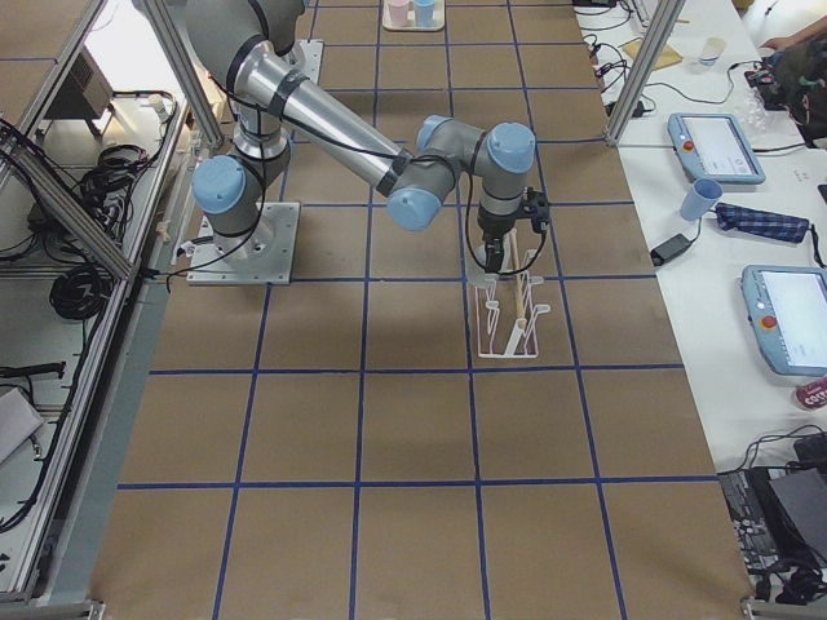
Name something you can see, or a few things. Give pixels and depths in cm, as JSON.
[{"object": "blue plaid umbrella", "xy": [728, 216], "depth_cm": 133.1}, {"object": "black power adapter", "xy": [666, 251], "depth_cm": 128.6}, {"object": "aluminium frame post", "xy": [660, 27], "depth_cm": 110.3}, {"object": "white wire cup rack", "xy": [505, 314], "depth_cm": 113.1}, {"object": "paper cup on desk", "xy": [712, 51], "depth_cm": 167.2}, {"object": "blue cup on desk", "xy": [703, 193], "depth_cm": 130.8}]
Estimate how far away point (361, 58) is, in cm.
162.4
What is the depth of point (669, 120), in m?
1.538
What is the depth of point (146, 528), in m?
0.907
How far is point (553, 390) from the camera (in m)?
1.039
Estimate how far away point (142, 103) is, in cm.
248.1
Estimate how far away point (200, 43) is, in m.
0.679
